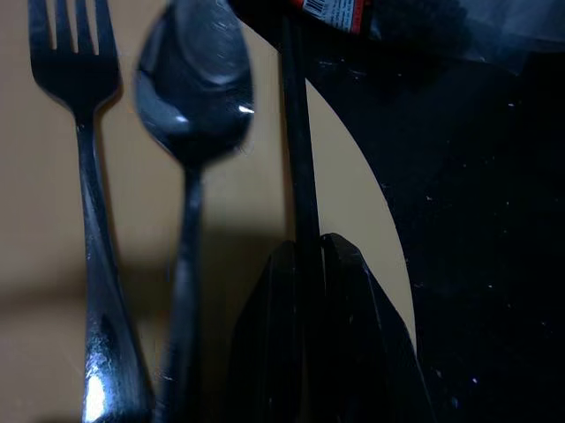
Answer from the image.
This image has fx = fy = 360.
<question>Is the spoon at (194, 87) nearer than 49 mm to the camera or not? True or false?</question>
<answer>False.</answer>
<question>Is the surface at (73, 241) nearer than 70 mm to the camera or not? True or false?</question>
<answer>False.</answer>
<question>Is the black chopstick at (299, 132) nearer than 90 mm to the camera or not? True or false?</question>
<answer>False.</answer>
